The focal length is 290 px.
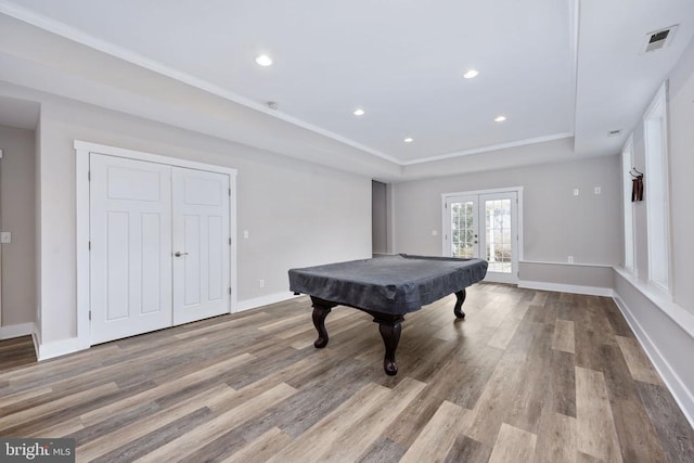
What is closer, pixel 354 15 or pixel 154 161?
pixel 354 15

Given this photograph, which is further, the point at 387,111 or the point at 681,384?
the point at 387,111

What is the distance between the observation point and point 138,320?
3.36 metres

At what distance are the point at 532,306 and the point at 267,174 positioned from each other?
4.55 meters

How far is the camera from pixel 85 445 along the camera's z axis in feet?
5.36

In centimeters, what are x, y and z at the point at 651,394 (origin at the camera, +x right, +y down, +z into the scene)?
(213, 114, 206)

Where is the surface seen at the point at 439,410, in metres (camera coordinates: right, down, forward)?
(0.60, 1.16, 1.92)

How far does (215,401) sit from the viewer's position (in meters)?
2.05

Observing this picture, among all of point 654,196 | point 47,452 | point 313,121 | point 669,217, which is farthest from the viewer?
point 313,121

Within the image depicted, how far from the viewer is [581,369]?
7.98 ft

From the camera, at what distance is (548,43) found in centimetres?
248

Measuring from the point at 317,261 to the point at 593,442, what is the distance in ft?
14.6

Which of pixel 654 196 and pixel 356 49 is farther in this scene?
pixel 654 196

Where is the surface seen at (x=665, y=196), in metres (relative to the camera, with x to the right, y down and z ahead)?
(2.76, -0.30, 2.56)

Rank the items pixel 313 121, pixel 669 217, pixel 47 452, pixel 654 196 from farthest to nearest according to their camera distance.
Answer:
pixel 313 121 → pixel 654 196 → pixel 669 217 → pixel 47 452

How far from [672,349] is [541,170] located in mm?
4360

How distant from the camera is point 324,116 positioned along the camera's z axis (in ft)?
13.4

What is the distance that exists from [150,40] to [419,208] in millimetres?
6102

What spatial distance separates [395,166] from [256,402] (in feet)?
18.3

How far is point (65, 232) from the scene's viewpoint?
2902 mm

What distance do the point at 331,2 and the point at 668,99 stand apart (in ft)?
9.38

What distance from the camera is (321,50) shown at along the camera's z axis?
2602 millimetres

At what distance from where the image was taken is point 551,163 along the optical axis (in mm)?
5645
